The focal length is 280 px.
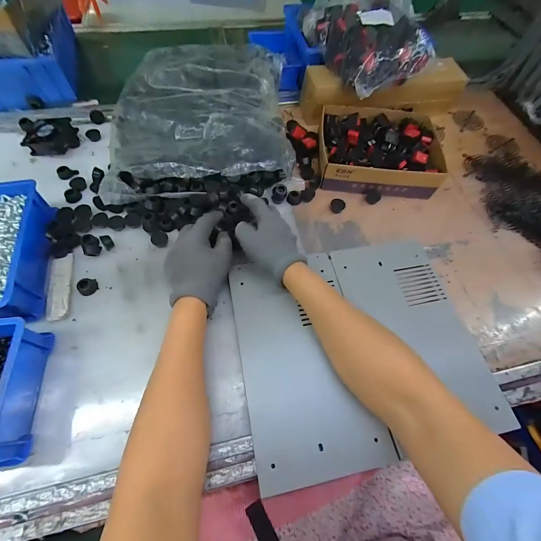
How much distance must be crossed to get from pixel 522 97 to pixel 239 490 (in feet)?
3.031

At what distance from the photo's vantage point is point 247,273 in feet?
1.309

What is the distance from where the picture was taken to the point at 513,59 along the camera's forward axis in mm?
610

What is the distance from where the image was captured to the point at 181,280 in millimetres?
347

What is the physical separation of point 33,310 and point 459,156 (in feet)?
2.474

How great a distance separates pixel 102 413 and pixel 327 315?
11.34 inches

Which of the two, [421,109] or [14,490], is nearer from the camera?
[14,490]

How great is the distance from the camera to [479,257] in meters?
0.447

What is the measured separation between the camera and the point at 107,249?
0.419 m

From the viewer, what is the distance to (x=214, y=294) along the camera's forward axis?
356 millimetres

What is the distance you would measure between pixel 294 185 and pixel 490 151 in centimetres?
41.6

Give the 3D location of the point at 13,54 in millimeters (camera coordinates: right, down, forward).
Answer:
(-440, -371, 478)

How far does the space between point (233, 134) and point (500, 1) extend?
1060mm

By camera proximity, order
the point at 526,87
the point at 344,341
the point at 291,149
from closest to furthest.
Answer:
the point at 344,341
the point at 291,149
the point at 526,87

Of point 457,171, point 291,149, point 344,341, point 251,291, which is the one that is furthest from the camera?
point 457,171

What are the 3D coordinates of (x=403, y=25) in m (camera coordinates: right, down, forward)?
(0.230, -0.422, 0.480)

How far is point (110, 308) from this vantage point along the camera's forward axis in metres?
0.386

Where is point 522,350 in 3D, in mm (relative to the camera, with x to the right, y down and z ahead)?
(357, 113, 395)

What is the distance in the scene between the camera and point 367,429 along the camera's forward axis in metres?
0.323

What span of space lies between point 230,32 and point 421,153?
1.906 feet

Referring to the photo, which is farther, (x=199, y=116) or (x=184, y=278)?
(x=199, y=116)

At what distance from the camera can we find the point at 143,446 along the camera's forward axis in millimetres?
261

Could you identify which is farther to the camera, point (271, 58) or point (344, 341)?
point (271, 58)
